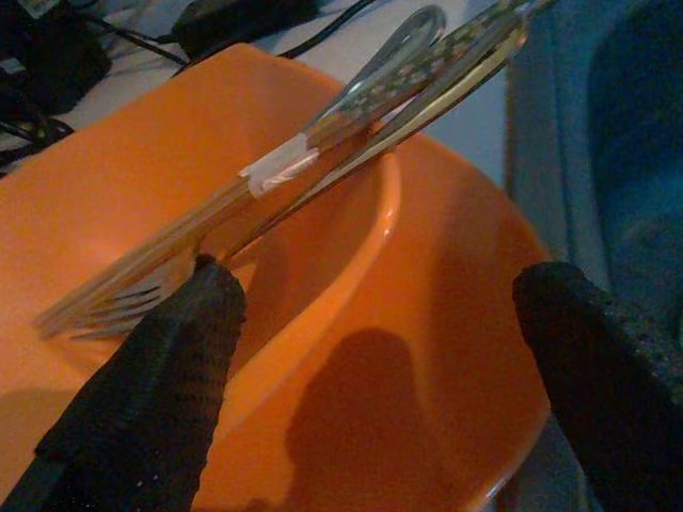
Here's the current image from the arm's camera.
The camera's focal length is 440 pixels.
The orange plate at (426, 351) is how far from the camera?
0.128 m
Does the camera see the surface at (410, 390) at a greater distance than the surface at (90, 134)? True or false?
False
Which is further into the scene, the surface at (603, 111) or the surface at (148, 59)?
The surface at (148, 59)
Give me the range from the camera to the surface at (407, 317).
0.138 m
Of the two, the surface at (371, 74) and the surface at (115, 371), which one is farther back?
The surface at (371, 74)
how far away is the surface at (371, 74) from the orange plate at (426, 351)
0.082 m
